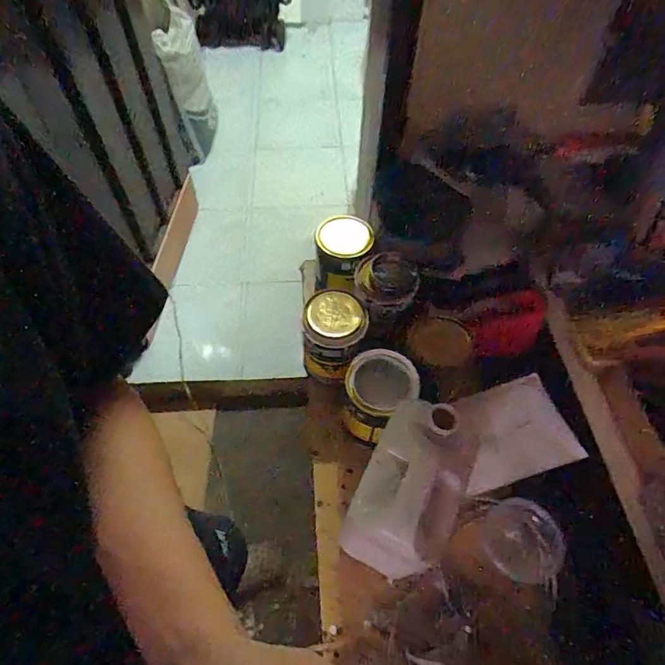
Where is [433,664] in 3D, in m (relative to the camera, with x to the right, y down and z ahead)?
(0.126, 0.412, 0.560)

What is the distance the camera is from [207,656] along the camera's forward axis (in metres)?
0.242

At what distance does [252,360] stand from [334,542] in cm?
104.1

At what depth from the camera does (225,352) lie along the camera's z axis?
1.623m

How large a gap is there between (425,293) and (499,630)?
1.567ft

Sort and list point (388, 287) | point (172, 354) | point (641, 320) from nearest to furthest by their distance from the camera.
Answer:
point (641, 320) → point (388, 287) → point (172, 354)

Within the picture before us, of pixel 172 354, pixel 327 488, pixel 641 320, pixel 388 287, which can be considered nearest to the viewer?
pixel 641 320

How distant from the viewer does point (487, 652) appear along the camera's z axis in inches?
21.82

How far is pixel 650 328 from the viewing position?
23.86 inches

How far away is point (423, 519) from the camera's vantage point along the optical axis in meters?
0.511

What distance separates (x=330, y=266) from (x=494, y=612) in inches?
22.14

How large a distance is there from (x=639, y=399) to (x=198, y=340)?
1.339 metres

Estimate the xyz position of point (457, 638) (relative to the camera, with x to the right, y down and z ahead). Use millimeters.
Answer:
(158, 385, 567)

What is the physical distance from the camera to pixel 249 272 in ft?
4.618

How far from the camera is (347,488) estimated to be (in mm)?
690

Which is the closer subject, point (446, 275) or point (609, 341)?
point (609, 341)

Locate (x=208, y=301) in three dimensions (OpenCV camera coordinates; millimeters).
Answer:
(-420, -106, 1531)

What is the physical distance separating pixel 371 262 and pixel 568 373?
355 mm

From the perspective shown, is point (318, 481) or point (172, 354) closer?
point (318, 481)

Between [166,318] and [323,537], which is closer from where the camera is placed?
[323,537]

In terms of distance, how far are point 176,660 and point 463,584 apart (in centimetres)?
44.6

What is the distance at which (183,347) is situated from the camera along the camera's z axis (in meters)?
1.603

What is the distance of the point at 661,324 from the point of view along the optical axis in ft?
1.966
